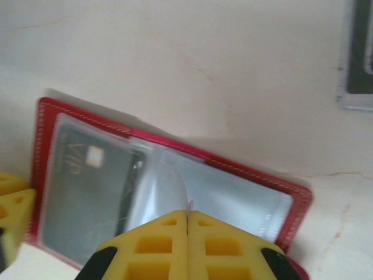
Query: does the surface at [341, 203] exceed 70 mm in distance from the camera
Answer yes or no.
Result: yes
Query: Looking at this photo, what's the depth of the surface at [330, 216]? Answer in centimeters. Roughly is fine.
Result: I'd estimate 12 cm.
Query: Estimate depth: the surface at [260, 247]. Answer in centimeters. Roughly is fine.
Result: 6 cm.
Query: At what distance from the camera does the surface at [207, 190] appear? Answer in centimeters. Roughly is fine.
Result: 13 cm.
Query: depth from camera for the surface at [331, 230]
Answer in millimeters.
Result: The surface at [331, 230] sits about 123 mm away.
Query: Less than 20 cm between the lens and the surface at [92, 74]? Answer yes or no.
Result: yes
